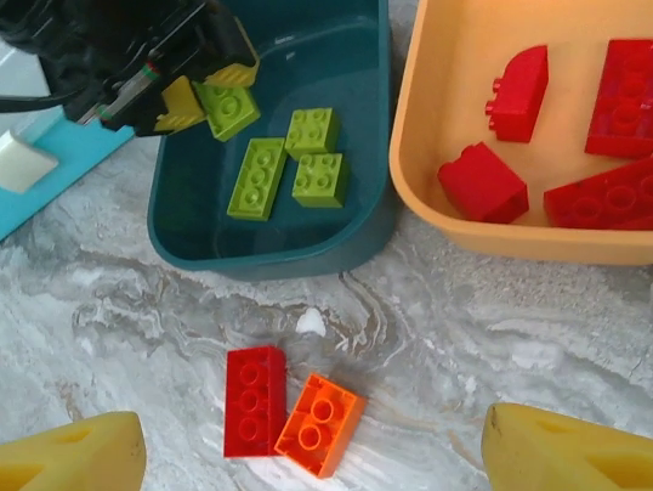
Looking at the gripper, is the red brick at pixel (256, 401) off to its left or its right?
left
What is the projected distance from the fingertips to the orange brick at pixel (317, 427) along the approach direction in cm? Digits only.
12.5
Sideways move to line up with the orange brick at pixel (317, 427), please. Measure in cm. Digits only. Positive means left.
-0.5
Tell me the along-axis distance from the gripper's tips to the red brick at pixel (256, 401). Measure in cm. Digits only.
15.4
